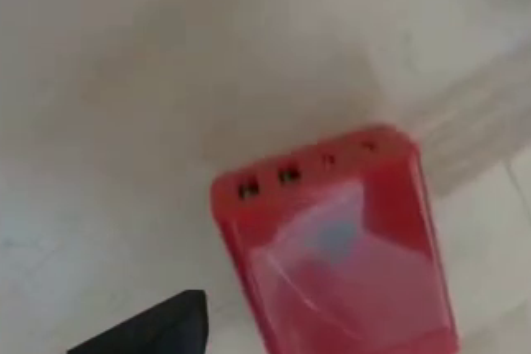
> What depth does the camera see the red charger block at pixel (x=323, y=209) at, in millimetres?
approx. 106 millimeters
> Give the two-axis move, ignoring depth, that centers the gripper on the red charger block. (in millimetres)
10 millimeters to the left, 20 millimeters up
